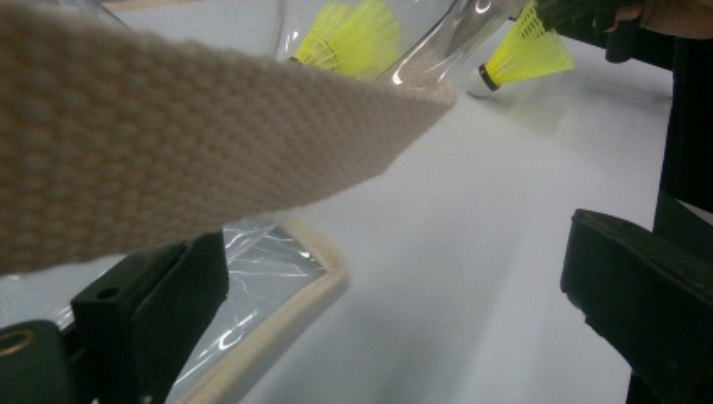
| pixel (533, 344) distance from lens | 0.16 metres |
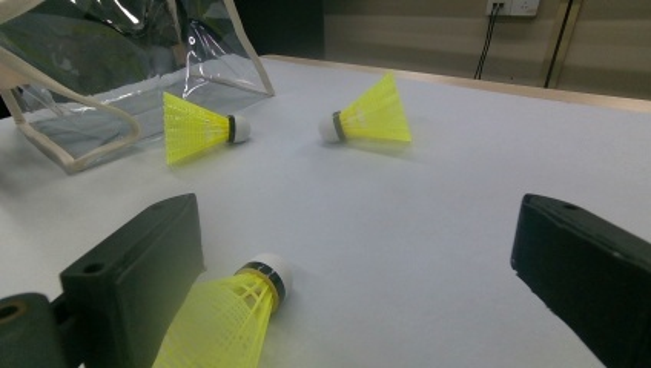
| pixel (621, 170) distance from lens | 0.24 metres |
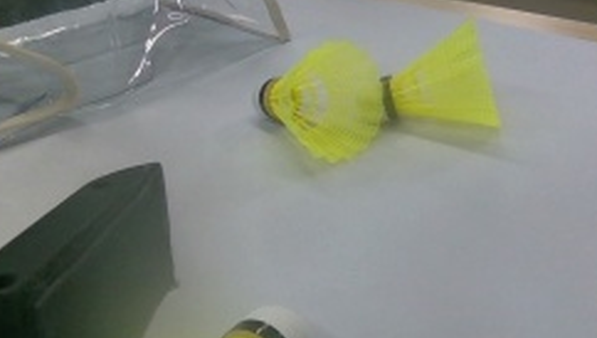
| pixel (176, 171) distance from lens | 0.30 metres |
